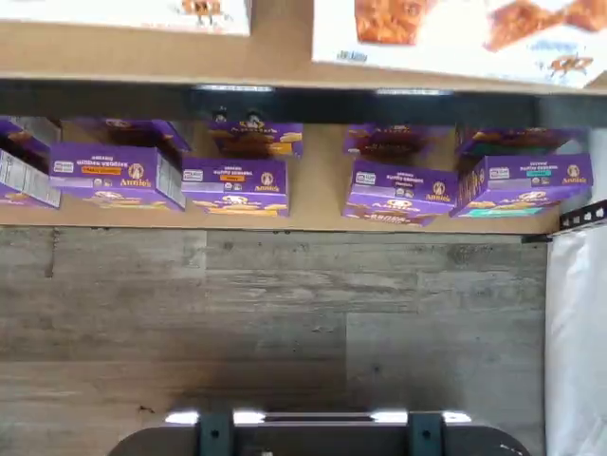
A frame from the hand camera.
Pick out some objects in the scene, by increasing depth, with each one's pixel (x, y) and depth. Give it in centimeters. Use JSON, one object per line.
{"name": "white snack box", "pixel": [450, 36], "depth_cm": 25.0}
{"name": "purple snack box", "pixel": [104, 176], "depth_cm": 73.7}
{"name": "purple snack box", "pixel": [214, 185], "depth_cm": 74.0}
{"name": "purple snack box", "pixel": [399, 195], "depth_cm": 74.1}
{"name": "purple snack box", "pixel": [505, 185], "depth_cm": 74.8}
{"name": "purple snack box", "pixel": [21, 183], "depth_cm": 80.4}
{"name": "purple snack box", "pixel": [178, 135], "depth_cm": 82.3}
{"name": "purple snack box", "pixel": [33, 135], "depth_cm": 83.7}
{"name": "purple snack box", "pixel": [229, 137], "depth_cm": 83.8}
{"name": "purple snack box", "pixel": [493, 142], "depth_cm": 85.2}
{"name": "purple snack box", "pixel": [365, 139], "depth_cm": 85.4}

